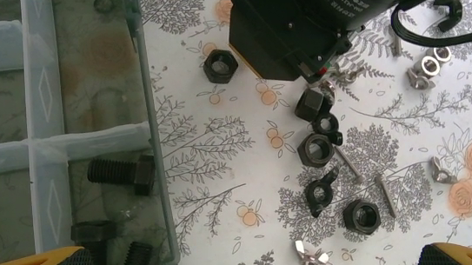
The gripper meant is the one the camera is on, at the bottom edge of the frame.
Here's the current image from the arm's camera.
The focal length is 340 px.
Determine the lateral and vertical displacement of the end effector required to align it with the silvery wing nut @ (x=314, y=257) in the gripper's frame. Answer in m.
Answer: Right by 0.044 m; down by 0.111 m.
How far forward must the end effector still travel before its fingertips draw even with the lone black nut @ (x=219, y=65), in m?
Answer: 0.199 m.
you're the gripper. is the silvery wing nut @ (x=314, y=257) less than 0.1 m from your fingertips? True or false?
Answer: False.
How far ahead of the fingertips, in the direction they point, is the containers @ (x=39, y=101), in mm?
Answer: 117 mm.
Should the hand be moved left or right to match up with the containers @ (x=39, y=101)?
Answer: Left.
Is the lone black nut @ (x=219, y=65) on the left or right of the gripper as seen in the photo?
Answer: Left.
